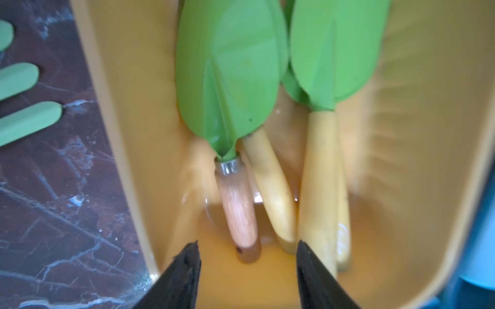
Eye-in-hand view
Question: Would a gripper nudging the green shovel at (337,29) straight to the image's vertical midline push it left or right?
(A) right (B) left
Answer: B

Question: Would someone who claims the yellow bin at (418,120) lies left of the image centre be mistaken?
(A) no (B) yes
Answer: B

